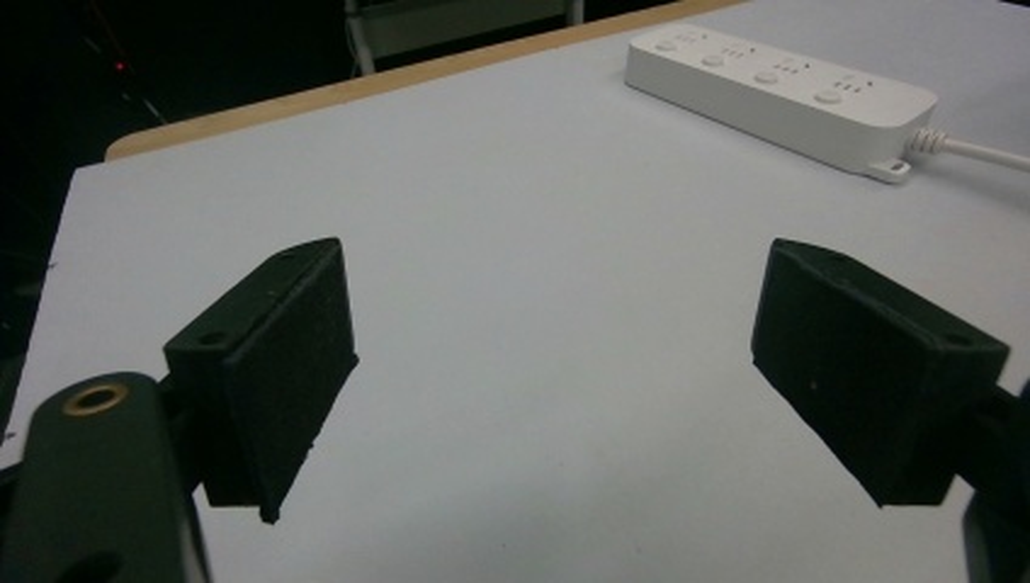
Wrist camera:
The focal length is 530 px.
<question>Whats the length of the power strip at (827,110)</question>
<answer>around 7.9 inches</answer>
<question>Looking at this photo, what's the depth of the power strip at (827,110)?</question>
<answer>around 12.4 inches</answer>
